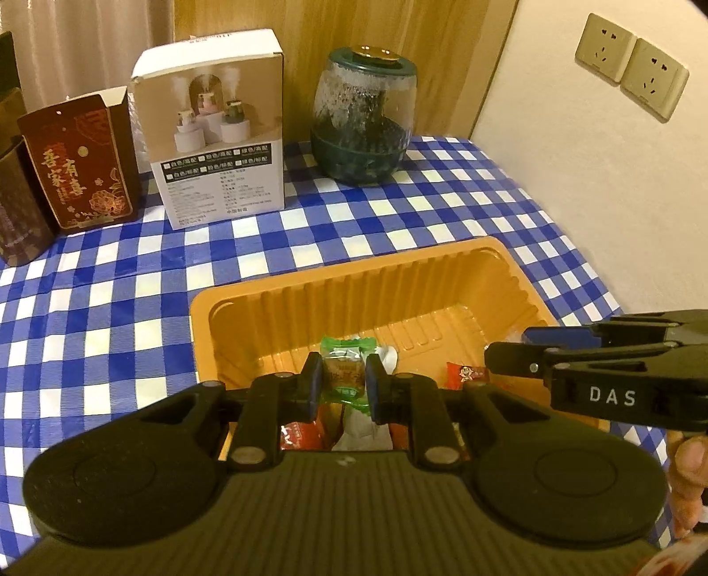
- Work out how far the spot at (x=196, y=259) is from the camera's viewpoint. In mm, please.
- 311 millimetres
- How much farther from the viewer is the spot at (x=322, y=81) than the spot at (x=377, y=398) (mm)?
- 230 millimetres
- Which is more close to camera, the spot at (x=113, y=393) or the spot at (x=348, y=180)?
- The spot at (x=113, y=393)
- Need to know if the spot at (x=354, y=175) is further from the camera than the spot at (x=151, y=344).
- Yes
